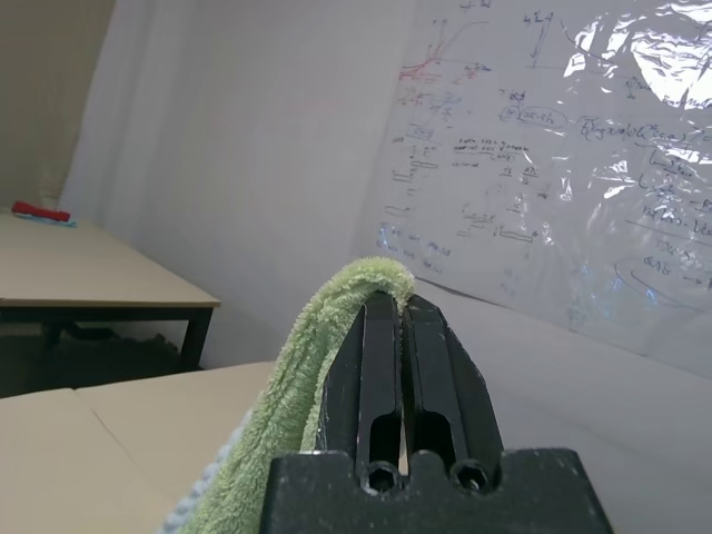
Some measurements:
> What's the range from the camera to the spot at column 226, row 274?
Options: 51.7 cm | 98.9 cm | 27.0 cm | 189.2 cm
189.2 cm
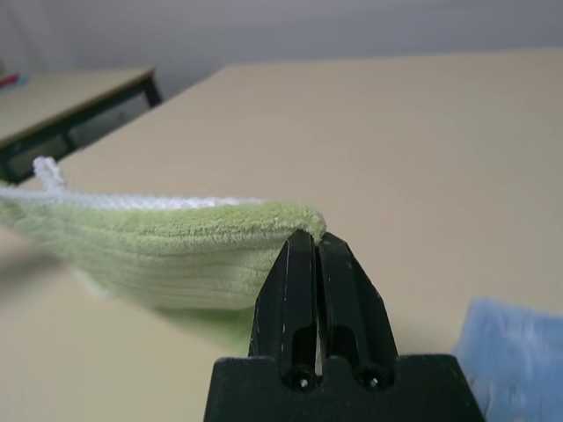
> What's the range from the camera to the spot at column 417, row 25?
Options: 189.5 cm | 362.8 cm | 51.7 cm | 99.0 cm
99.0 cm
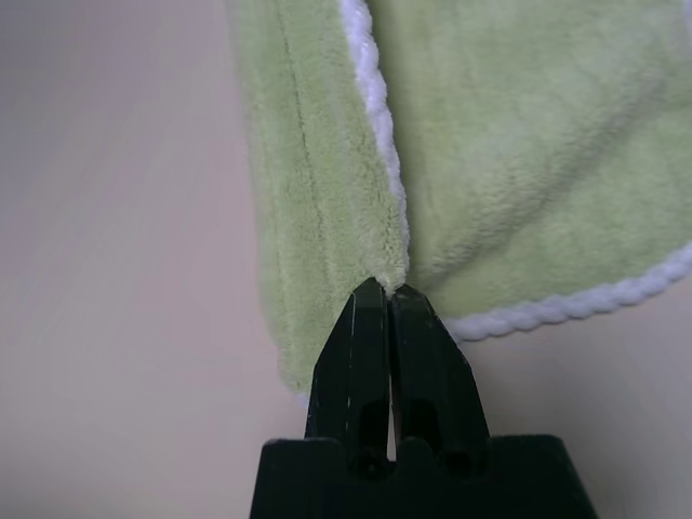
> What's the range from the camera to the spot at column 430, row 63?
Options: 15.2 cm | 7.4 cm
15.2 cm
